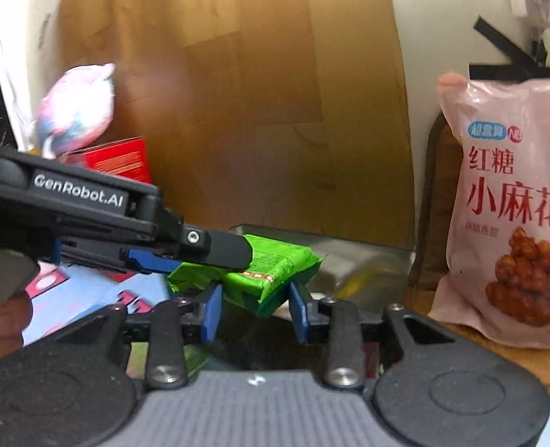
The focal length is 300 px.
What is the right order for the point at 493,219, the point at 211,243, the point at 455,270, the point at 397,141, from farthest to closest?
1. the point at 397,141
2. the point at 455,270
3. the point at 493,219
4. the point at 211,243

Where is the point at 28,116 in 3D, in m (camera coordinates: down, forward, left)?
(-0.309, 0.616, 0.709)

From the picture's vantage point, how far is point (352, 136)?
306 mm

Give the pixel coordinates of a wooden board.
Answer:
(544, 368)

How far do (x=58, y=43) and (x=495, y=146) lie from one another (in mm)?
803

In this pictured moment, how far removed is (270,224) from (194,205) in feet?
0.425

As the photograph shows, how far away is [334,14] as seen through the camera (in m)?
0.256

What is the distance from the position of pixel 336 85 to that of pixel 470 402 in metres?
0.302

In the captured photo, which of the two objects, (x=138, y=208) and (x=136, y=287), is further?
(x=136, y=287)

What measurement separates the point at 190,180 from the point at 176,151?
4.9 centimetres

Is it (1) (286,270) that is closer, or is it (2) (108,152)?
(1) (286,270)

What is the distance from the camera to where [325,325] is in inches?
3.68

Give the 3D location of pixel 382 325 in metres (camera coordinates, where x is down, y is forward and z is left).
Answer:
(0.031, 0.086, -0.033)

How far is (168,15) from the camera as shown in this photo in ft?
1.126

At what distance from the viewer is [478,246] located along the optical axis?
225 millimetres

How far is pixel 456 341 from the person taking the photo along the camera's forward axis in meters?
0.066

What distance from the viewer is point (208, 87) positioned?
360 millimetres

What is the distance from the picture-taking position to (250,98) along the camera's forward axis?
33.9 cm
